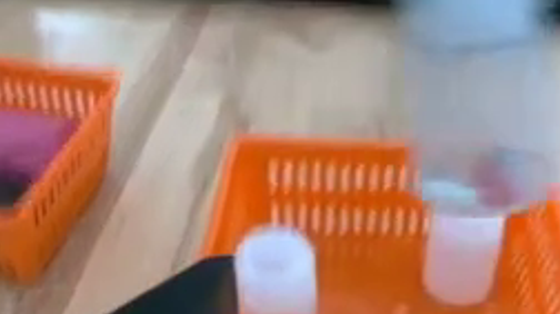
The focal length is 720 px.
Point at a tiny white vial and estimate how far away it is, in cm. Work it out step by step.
Pixel: (467, 237)
Endpoints: (428, 254), (496, 263)
Apparent size = sqrt((496 - 428)^2 + (263 - 254)^2) = 69 px
True size ≈ 3.0 cm
Depth = focal length * true size / apparent size = 720 * 3.0 / 69 = 31.3 cm
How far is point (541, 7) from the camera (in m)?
0.136
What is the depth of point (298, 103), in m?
0.459
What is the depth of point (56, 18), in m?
0.530
